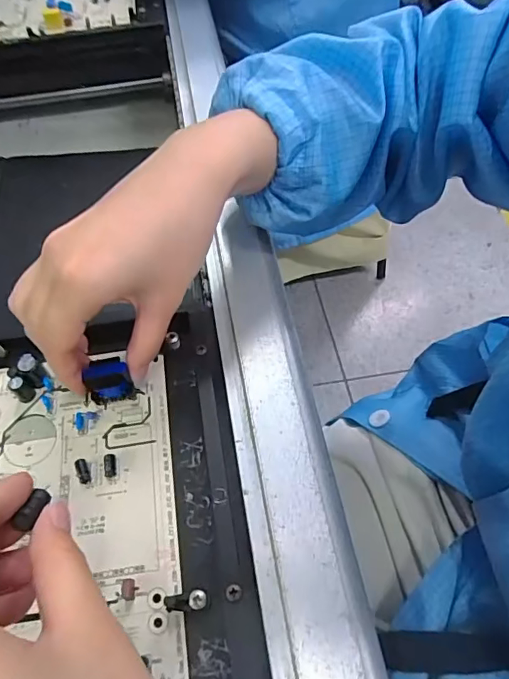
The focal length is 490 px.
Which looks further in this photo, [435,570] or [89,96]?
[89,96]

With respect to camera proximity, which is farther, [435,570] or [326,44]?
[435,570]

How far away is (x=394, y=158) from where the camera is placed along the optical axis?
0.32 m

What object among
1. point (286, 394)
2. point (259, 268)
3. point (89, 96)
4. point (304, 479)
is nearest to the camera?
point (304, 479)

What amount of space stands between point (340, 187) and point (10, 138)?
0.48 m

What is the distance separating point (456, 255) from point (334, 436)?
0.88 metres

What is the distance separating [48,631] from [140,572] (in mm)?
109

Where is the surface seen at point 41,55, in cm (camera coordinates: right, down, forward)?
(-23.6, -31.4, 52.6)

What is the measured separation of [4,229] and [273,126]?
1.179 ft

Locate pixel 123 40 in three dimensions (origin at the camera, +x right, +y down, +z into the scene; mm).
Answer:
(-143, -327, 524)

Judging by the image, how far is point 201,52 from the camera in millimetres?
462

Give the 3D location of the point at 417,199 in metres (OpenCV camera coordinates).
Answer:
(0.110, -0.095, 0.338)

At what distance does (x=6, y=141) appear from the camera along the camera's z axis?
57.2 cm

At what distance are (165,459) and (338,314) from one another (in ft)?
3.17

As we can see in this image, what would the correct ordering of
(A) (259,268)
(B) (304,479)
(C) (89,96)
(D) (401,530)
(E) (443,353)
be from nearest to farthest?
(B) (304,479) → (A) (259,268) → (D) (401,530) → (E) (443,353) → (C) (89,96)

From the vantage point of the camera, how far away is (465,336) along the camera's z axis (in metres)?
0.47

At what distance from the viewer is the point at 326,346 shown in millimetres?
1134

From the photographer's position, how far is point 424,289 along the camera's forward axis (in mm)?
1204

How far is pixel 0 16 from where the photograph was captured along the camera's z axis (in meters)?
0.53

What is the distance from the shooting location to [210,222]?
0.25 metres

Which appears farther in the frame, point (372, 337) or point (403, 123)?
point (372, 337)

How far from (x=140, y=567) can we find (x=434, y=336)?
1035 mm

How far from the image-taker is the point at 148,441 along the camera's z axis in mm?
268
